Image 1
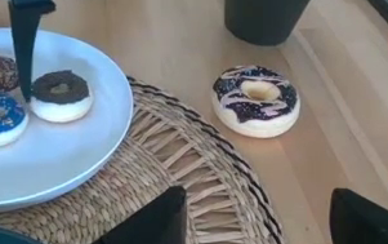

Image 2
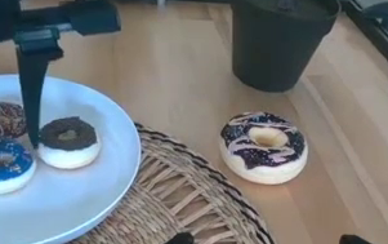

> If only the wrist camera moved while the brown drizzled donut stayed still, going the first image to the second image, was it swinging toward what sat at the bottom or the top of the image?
the top
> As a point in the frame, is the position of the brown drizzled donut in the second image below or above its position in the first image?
below
